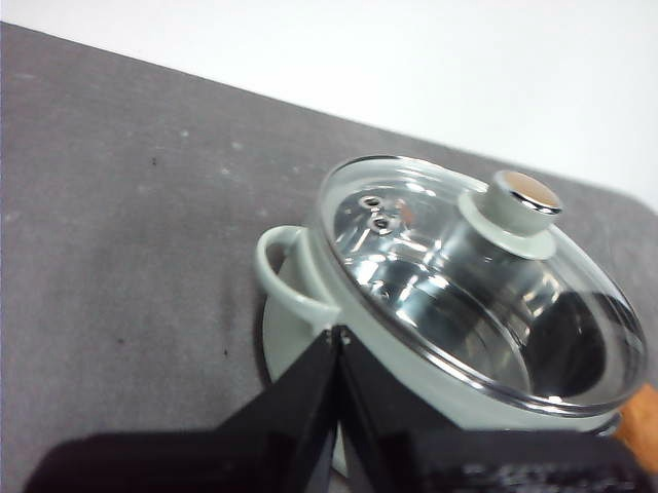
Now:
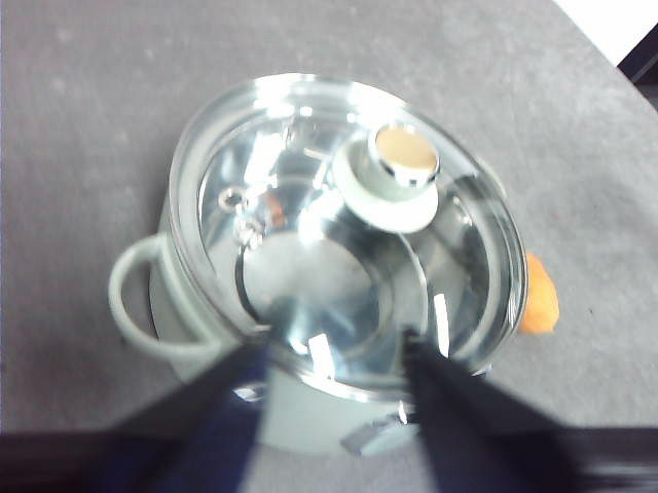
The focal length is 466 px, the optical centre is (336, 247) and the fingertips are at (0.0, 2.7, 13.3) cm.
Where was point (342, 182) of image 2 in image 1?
[468, 213]
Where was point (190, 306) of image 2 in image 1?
[318, 276]
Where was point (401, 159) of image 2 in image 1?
[528, 192]
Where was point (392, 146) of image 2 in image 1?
[519, 181]
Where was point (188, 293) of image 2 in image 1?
[319, 262]
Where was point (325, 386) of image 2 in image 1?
[443, 363]
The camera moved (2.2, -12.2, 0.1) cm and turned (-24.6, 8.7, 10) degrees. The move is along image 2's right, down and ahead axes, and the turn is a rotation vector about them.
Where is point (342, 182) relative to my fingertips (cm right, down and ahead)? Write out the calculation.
In image 1: (468, 213)
Lens distortion: small
Corrected for the turn = (468, 213) rotated by (24.6, -8.7, -10) degrees = (379, -23)
Parallax in y = -23 - 182 = -205 px
Pixels from centre = -23 - 247 = -270 px
Depth = (focal length * move down - pixels from centre * move ahead) / parallax = (466 * (-12.2) - (-270) * 0.1) / (-205) = (-5685.2 - (-27)) / (-205) = -5658.2 / (-205) = 27.6 cm
Right of the camera = (x - centre x) * depth / focal length = (342 - 336) * 27.6 / 466 = 0.4 cm
Down from the camera = (y - centre y) * depth / focal length = (182 - 247) * 27.6 / 466 = -3.8 cm
From the fingertips = (right, down, depth) - fingertips = (0.4, -3.8, 27.6) - (0.0, 2.7, 13.3) = (0.4, -6.5, 14.3) cm
If I closed now, would that point be between the fingertips? no
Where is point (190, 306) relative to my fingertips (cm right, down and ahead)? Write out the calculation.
In image 1: (318, 276)
Lens distortion: small
Corrected for the turn = (318, 276) rotated by (24.6, -8.7, -10) degrees = (229, 77)
Parallax in y = 77 - 306 = -229 px
Pixels from centre = 77 - 247 = -170 px
Depth = (focal length * move down - pixels from centre * move ahead) / parallax = (466 * (-12.2) - (-170) * 0.1) / (-229) = (-5685.2 - (-17)) / (-229) = -5668.2 / (-229) = 24.8 cm
Right of the camera = (x - centre x) * depth / focal length = (190 - 336) * 24.8 / 466 = -7.8 cm
Down from the camera = (y - centre y) * depth / focal length = (306 - 247) * 24.8 / 466 = 3.1 cm
From the fingertips = (right, down, depth) - fingertips = (-7.8, 3.1, 24.8) - (0.0, 2.7, 13.3) = (-7.8, 0.4, 11.5) cm
If I closed now, would that point be between the fingertips? no
